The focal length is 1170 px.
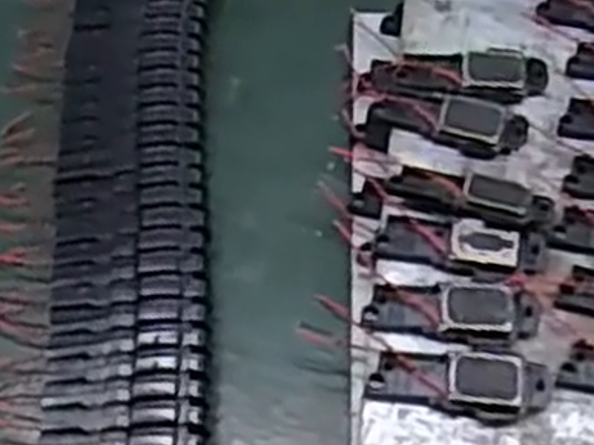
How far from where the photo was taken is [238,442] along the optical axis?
273mm

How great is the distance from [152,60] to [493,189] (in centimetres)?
10.0

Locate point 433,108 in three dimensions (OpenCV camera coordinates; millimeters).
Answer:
(35, -29, 299)

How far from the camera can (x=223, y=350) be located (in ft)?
0.944

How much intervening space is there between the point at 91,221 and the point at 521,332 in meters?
0.109

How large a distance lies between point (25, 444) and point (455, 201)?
11.5cm

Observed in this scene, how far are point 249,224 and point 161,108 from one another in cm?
3.8

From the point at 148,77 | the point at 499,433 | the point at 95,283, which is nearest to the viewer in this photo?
the point at 499,433

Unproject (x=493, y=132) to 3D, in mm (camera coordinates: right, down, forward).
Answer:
(50, -23, 295)

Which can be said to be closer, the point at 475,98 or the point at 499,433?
the point at 499,433

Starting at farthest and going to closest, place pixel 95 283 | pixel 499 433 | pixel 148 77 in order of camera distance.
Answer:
pixel 148 77
pixel 95 283
pixel 499 433

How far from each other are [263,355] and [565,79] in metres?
0.107

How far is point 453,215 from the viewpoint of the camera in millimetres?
282

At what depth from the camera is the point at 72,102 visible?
316 millimetres

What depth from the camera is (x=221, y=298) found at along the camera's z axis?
0.297m

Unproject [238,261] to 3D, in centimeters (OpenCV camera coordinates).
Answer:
(-1.5, 1.0, 30.1)

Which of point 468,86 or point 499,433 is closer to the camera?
point 499,433

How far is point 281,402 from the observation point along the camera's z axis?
0.279 m

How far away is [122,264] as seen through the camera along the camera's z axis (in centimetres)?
28.4

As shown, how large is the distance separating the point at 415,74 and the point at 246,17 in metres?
0.066

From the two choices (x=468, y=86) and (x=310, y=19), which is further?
(x=310, y=19)

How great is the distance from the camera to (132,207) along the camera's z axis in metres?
0.293

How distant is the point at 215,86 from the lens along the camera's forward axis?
0.331 metres
